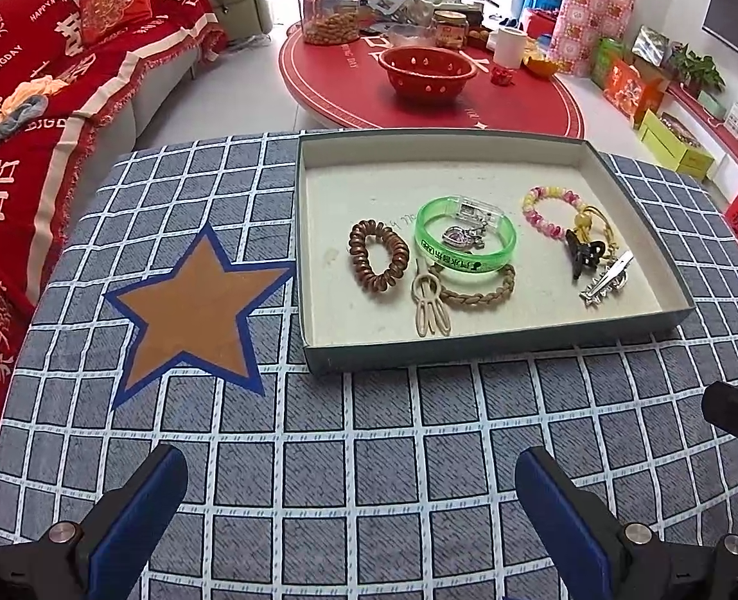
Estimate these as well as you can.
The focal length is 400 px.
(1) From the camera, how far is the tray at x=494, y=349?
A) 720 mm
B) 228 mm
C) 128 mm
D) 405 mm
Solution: B
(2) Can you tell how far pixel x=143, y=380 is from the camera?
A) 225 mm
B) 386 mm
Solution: A
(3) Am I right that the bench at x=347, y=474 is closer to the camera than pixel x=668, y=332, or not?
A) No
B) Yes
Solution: B
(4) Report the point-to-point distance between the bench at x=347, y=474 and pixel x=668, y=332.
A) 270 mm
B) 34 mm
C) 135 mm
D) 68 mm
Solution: A
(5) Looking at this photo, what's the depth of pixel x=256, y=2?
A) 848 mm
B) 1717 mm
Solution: B
